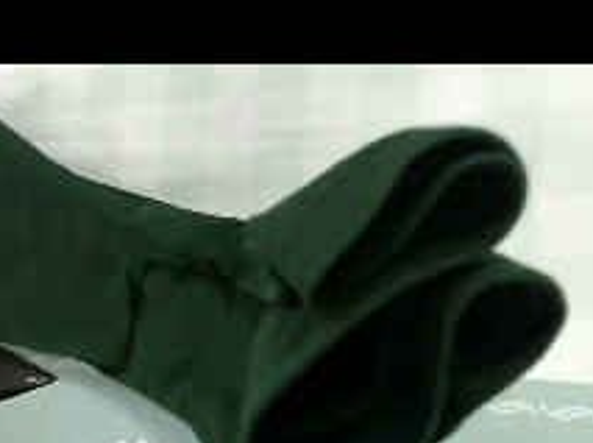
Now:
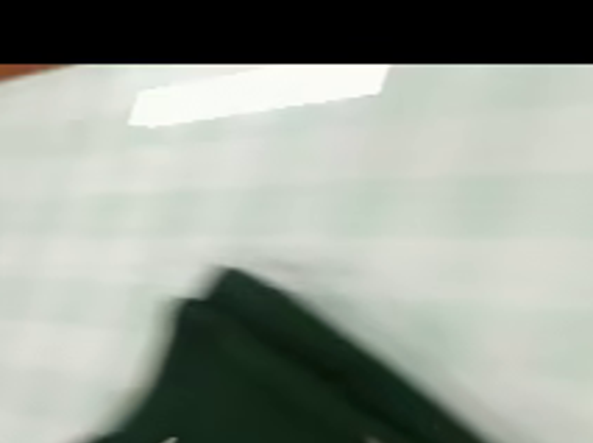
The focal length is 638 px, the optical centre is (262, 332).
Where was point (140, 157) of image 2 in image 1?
out of view
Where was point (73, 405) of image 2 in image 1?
out of view
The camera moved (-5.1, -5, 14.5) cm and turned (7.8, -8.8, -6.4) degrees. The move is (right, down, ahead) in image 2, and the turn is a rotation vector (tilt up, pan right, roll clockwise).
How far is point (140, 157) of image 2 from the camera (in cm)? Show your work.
In image 1: out of view, so can't triangulate
Depth ≈ 51.4 cm
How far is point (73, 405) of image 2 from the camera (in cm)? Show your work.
In image 1: out of view, so can't triangulate
Depth ≈ 48.5 cm
